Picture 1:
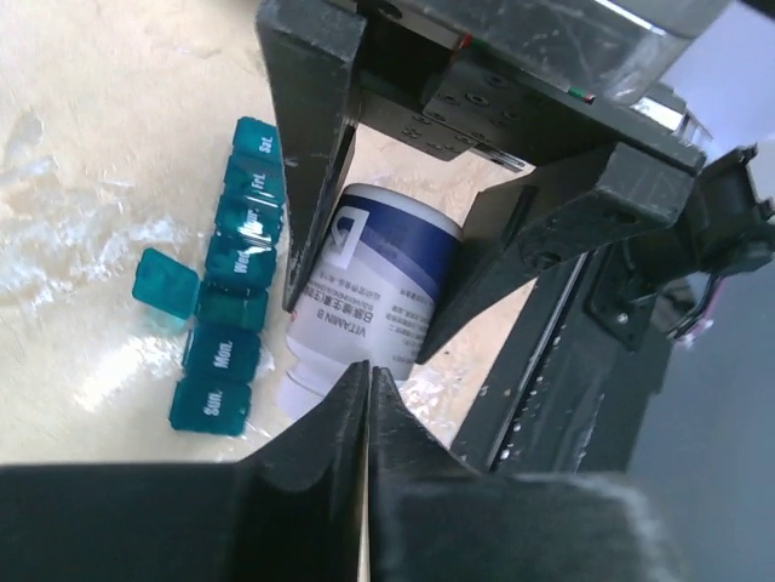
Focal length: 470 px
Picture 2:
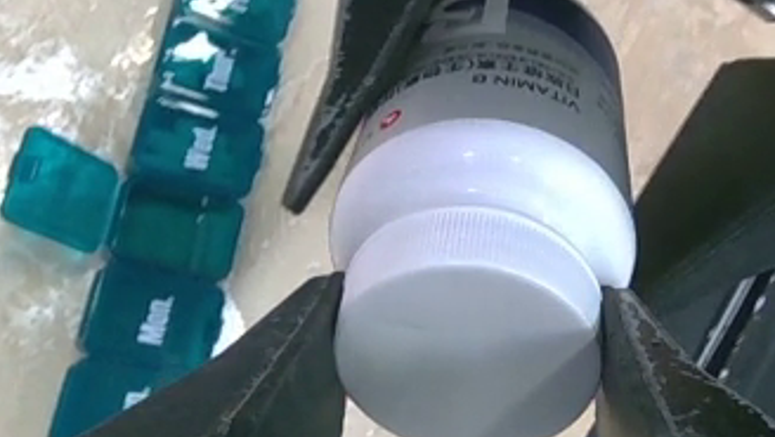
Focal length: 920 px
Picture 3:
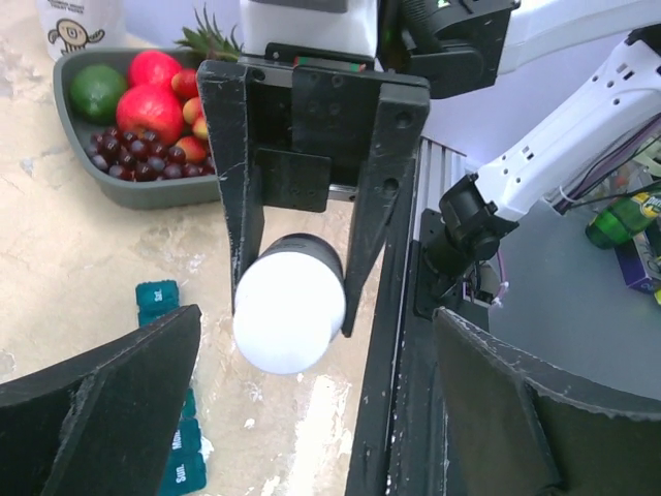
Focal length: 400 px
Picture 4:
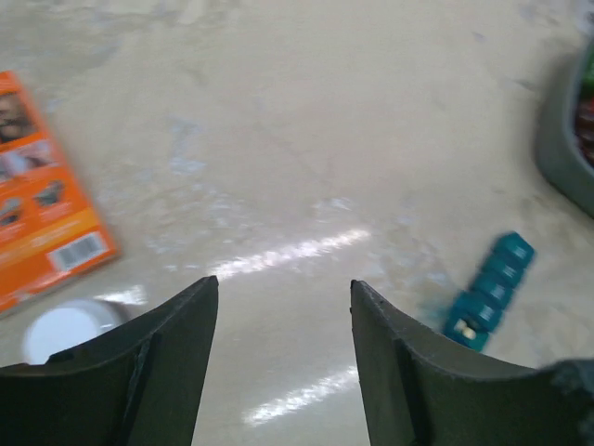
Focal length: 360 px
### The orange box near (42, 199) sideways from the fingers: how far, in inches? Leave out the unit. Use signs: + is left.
7.6

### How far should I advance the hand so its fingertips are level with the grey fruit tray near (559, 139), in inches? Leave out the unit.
10.5

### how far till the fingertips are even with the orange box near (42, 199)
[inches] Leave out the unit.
4.7

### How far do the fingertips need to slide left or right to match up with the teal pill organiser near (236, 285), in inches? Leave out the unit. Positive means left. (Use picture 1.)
3.3

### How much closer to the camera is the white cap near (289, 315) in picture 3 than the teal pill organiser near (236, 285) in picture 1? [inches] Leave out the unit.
5.0

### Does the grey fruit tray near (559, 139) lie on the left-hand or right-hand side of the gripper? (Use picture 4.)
right

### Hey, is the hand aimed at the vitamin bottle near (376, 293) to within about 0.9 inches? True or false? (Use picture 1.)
true

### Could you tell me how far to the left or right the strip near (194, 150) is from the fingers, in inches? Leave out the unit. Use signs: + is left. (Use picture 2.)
3.8

